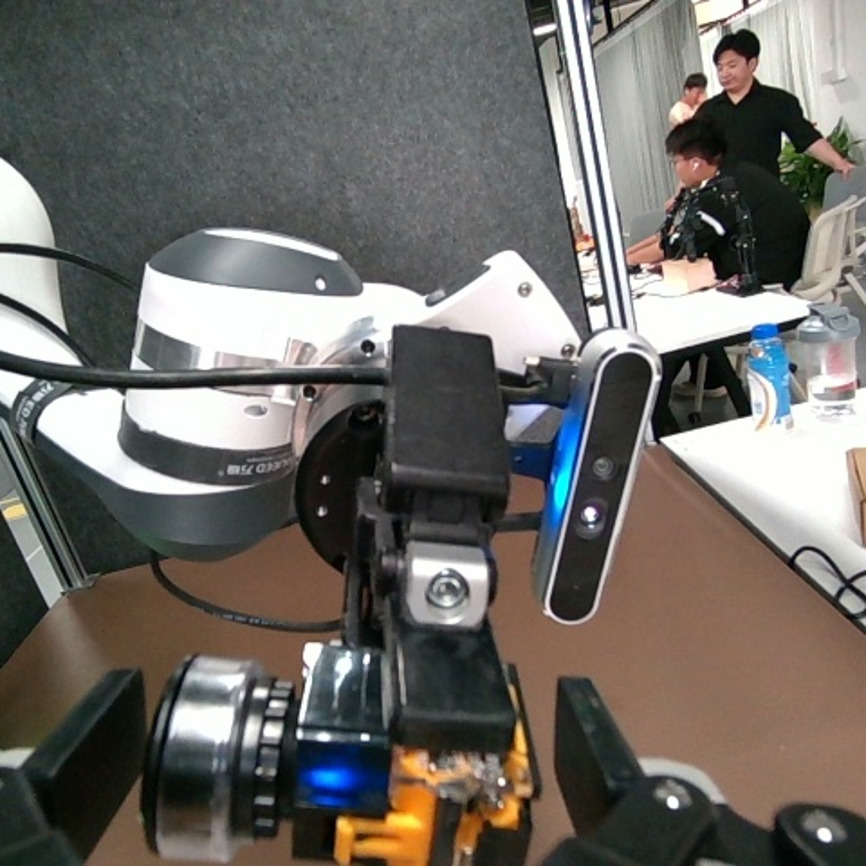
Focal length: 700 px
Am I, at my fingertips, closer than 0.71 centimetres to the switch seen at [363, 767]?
no
